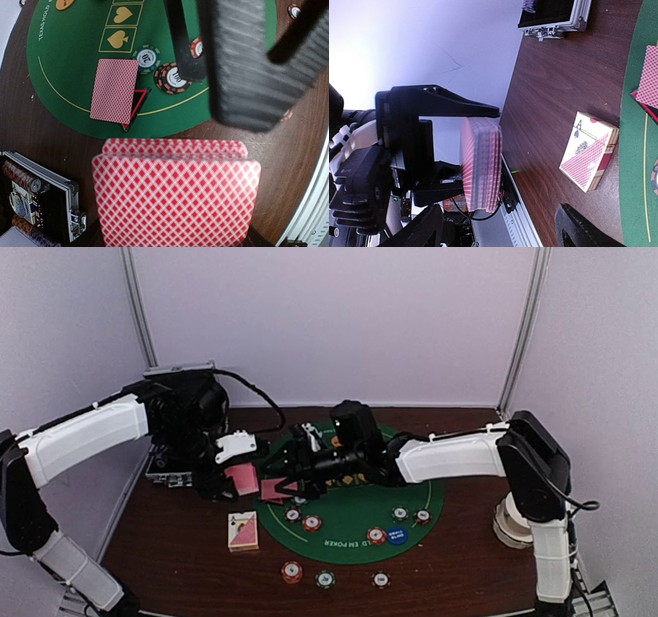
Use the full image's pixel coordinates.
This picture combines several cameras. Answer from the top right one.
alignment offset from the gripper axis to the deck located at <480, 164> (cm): left 1.1, then up 2.1
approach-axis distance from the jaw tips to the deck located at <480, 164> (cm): 2.3
